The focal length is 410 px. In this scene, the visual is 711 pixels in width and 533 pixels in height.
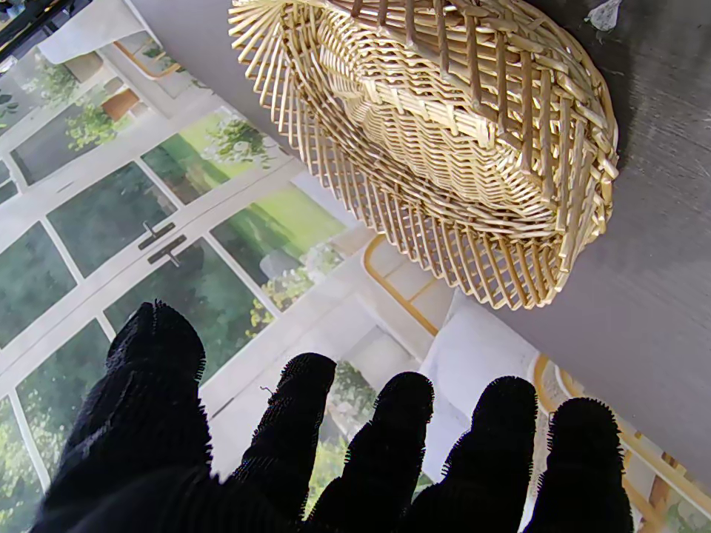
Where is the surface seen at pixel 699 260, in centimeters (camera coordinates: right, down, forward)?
(18.8, -0.3, 23.1)

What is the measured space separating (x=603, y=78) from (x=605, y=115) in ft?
0.053

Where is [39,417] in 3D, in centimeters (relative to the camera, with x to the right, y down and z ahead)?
(-45.1, 21.6, 54.1)

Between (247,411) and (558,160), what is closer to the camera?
(558,160)

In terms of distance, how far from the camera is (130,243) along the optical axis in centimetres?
68.3

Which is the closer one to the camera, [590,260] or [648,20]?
[648,20]

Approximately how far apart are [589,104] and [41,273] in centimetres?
80.5

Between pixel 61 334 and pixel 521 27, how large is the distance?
2.332 feet

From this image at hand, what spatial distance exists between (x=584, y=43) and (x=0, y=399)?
0.786 metres

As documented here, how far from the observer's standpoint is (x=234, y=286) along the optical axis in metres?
0.627

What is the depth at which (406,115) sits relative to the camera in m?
0.317

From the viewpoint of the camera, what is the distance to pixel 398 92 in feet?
0.983

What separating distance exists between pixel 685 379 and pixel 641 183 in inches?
7.51

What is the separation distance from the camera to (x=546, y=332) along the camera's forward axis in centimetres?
45.7

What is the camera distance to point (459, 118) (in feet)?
0.900

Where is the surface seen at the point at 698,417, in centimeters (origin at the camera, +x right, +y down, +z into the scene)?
(28.3, 12.5, 34.1)

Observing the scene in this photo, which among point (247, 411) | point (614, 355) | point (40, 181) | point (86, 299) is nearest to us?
point (614, 355)

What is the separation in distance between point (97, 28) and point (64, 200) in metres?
0.519

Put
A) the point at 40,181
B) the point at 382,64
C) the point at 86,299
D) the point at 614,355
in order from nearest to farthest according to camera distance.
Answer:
the point at 382,64
the point at 614,355
the point at 86,299
the point at 40,181

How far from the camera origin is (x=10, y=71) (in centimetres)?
93.3

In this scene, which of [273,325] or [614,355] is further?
[273,325]

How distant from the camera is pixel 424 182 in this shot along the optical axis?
1.201 ft

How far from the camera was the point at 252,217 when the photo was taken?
689 millimetres
